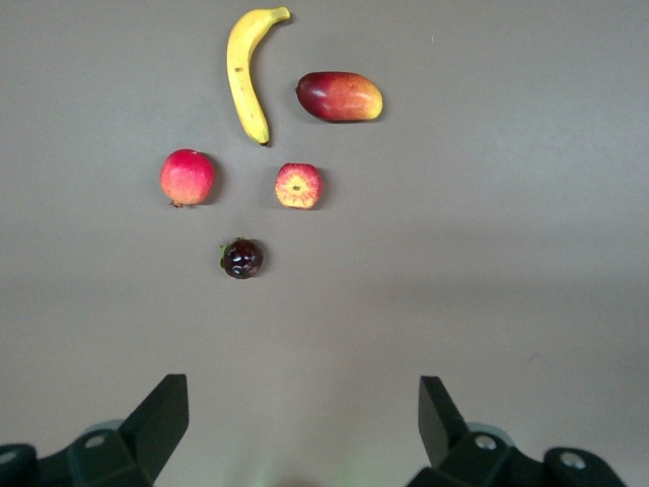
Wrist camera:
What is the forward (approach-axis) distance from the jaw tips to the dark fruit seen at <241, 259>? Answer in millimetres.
419 millimetres.
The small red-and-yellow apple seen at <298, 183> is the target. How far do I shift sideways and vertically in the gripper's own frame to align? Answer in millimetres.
31 millimetres to the left, then 118 millimetres up.
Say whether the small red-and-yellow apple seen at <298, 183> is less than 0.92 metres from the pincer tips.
Yes.
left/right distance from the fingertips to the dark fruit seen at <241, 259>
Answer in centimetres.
12 centimetres to the left.
